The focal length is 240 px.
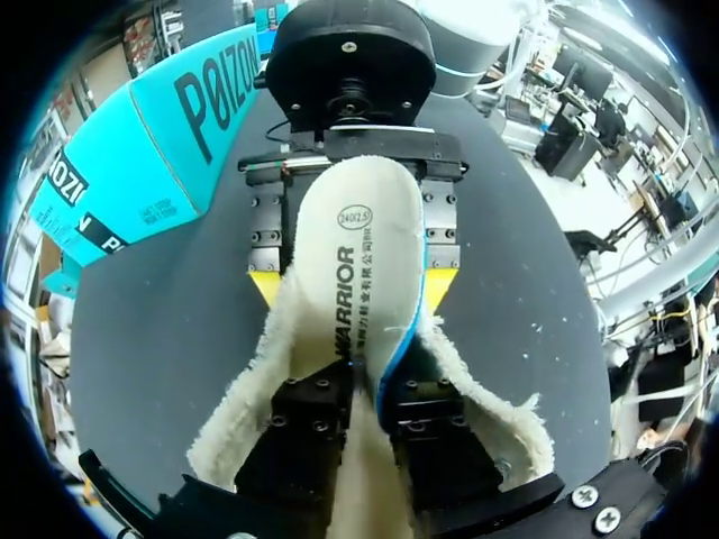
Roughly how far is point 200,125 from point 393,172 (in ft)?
0.667

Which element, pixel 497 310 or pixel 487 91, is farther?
pixel 487 91

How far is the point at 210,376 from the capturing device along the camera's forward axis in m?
0.132

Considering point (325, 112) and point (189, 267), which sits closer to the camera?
point (325, 112)

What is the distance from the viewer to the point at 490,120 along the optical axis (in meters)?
1.370

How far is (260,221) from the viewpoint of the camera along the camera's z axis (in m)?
0.124

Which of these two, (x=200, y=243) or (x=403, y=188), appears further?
(x=200, y=243)

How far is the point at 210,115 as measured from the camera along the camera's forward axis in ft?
0.543

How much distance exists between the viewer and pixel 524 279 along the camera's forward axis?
172 mm

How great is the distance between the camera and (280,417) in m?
0.065

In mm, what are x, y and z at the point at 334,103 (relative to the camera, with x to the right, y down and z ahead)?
(-16, -85, 95)

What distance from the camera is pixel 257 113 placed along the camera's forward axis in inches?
10.68

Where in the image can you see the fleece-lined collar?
(494,403)

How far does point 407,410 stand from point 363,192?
93mm

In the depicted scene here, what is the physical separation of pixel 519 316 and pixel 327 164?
0.175m

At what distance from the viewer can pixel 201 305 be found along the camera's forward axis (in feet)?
0.500

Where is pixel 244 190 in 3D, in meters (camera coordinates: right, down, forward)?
(-0.120, -0.084, 0.200)

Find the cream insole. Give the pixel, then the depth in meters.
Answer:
(361, 257), 0.107 meters

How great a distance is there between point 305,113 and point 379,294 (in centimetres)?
10.3
